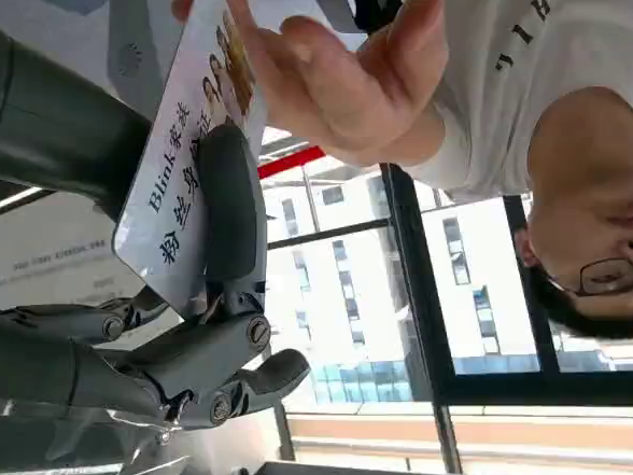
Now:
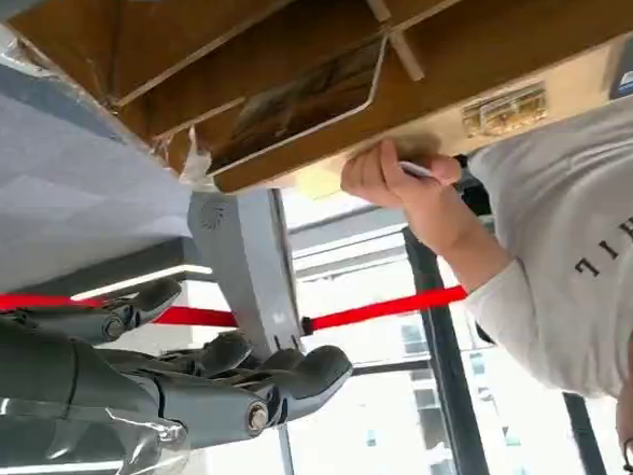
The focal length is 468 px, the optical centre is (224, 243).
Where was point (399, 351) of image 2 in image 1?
[362, 212]
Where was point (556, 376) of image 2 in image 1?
[446, 168]
